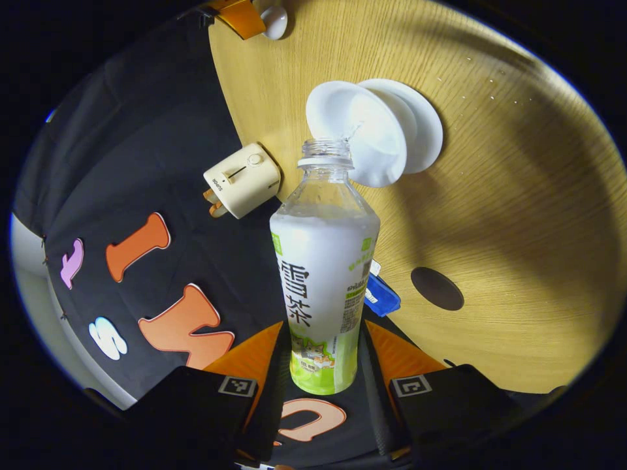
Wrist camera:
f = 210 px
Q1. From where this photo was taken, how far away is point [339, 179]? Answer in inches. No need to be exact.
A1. 4

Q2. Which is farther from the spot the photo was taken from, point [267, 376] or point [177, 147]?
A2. point [177, 147]

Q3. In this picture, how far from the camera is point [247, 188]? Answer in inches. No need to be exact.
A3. 17

